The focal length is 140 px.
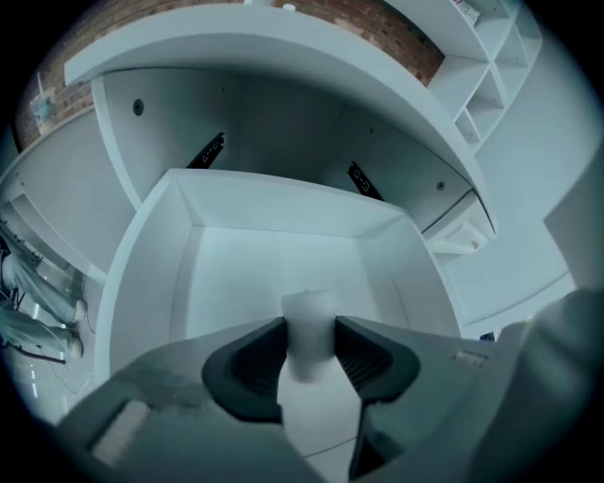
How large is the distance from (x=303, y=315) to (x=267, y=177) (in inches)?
5.25

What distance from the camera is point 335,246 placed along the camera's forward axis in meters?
0.221

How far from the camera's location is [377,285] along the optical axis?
20.7cm

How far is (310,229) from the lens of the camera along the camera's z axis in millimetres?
210

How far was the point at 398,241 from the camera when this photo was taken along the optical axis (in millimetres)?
217

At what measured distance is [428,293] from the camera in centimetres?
15.9

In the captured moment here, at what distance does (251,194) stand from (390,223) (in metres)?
0.223

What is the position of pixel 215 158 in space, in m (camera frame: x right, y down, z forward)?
(-0.198, -0.191, 0.260)

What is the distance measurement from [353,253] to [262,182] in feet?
0.562

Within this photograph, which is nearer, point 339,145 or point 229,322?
point 229,322

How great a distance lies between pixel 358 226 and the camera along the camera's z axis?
0.723ft

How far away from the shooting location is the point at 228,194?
13.8 cm

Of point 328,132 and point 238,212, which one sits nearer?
point 238,212

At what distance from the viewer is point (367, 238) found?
9.97 inches

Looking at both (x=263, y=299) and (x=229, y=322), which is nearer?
(x=229, y=322)

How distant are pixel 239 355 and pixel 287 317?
5.2 centimetres

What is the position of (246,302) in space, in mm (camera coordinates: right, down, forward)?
(-62, 63, 140)
